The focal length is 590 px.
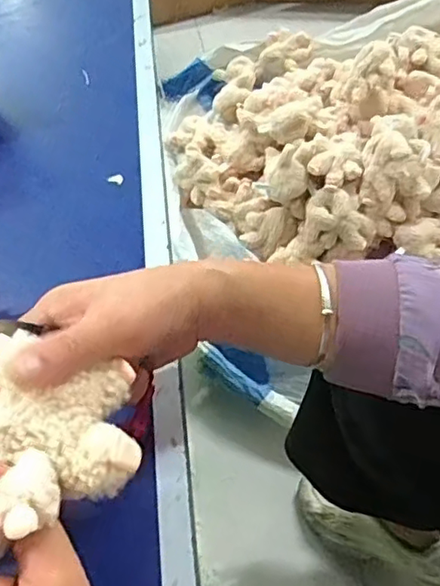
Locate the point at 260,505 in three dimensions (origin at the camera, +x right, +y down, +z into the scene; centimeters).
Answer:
(5.9, 30.5, 87.9)

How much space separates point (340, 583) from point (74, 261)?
59.8cm

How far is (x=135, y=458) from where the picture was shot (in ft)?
0.938

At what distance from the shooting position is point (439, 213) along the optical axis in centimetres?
102.2

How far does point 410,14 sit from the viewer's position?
3.899 ft

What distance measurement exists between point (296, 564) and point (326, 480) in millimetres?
240

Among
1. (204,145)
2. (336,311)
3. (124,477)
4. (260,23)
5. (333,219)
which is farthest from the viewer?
(260,23)

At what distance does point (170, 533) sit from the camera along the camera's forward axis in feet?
1.173

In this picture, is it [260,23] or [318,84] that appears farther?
[260,23]

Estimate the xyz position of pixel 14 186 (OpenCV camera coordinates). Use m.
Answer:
(-0.188, -0.098, 0.530)

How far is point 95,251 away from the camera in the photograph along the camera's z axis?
1.573ft

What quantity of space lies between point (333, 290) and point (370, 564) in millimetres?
591

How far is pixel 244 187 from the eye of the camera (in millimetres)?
1076

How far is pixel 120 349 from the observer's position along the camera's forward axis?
307mm

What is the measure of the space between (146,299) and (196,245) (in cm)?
78.6

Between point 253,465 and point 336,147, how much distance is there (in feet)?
1.793

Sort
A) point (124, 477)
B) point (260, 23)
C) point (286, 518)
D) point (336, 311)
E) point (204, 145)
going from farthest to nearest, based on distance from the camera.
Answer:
point (260, 23), point (204, 145), point (286, 518), point (336, 311), point (124, 477)

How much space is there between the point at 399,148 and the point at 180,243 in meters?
0.408

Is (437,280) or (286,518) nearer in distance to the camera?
(437,280)

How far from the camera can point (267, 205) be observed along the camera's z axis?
3.472ft

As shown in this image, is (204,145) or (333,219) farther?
(204,145)

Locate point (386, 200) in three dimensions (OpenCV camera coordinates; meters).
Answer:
(0.277, -0.155, 0.966)

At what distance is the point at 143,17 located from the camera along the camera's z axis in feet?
2.069
